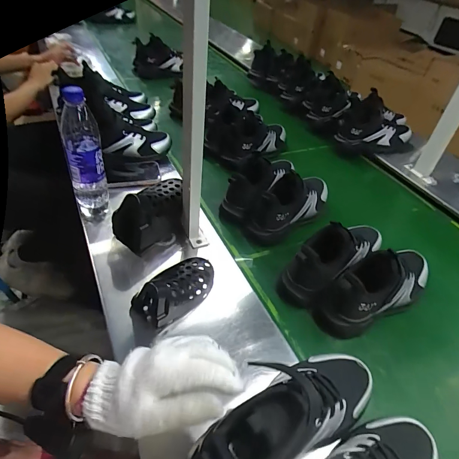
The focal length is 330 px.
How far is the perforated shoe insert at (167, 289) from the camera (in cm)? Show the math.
Edge pixels: (137, 317), (212, 265)
Actual size across the line of sight ≈ 14.5 cm
Size in the image = sqrt((212 - 137)^2 + (317 - 265)^2) = 91 px
Depth = focal length * actual size / size in the image = 330 * 14.5 / 91 = 52.6 cm
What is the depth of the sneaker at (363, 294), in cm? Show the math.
Edge pixels: (315, 323), (424, 257)
Actual size across the line of sight ≈ 21.3 cm
Size in the image = sqrt((424 - 315)^2 + (323 - 257)^2) = 127 px
Depth = focal length * actual size / size in the image = 330 * 21.3 / 127 = 55.3 cm
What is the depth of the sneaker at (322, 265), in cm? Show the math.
Edge pixels: (283, 300), (371, 226)
Actual size across the line of sight ≈ 21.0 cm
Size in the image = sqrt((371 - 283)^2 + (300 - 226)^2) = 115 px
Depth = focal length * actual size / size in the image = 330 * 21.0 / 115 = 60.3 cm
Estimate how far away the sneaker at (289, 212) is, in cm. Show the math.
Edge pixels: (252, 241), (319, 178)
Actual size across the line of sight ≈ 20.2 cm
Size in the image = sqrt((319 - 252)^2 + (241 - 178)^2) = 92 px
Depth = focal length * actual size / size in the image = 330 * 20.2 / 92 = 72.5 cm
